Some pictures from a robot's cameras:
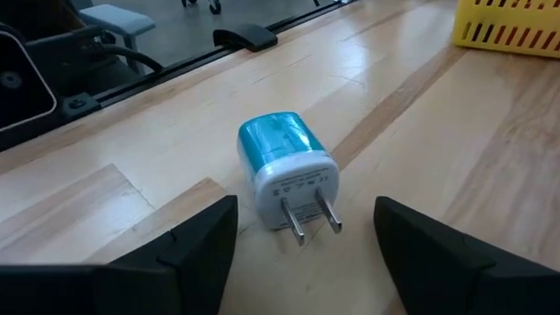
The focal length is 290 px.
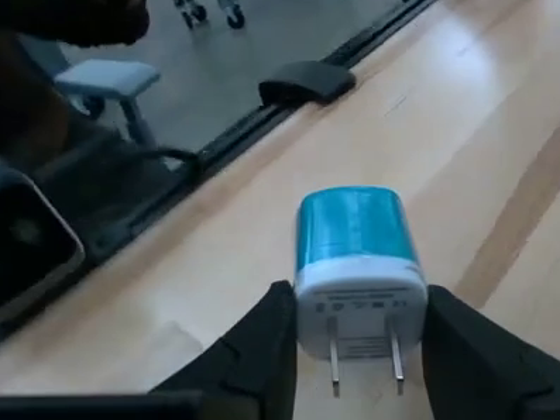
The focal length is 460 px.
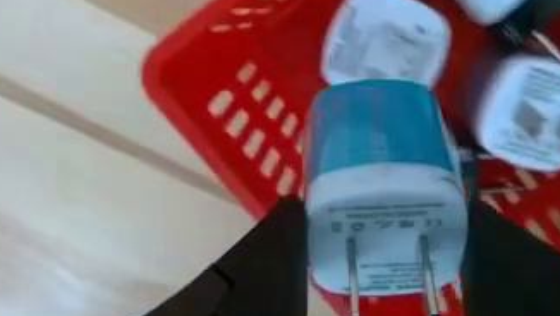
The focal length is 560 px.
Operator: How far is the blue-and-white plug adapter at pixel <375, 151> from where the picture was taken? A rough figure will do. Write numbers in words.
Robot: Ten centimetres.
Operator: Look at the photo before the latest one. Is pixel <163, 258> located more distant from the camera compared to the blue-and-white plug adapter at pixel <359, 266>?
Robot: Yes.
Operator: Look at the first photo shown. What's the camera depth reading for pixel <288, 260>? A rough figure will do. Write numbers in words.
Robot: Ten centimetres.
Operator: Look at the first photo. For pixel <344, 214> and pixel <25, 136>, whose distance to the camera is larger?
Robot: Pixel <25, 136>.
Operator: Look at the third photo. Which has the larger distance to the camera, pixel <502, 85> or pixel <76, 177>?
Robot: Pixel <76, 177>.
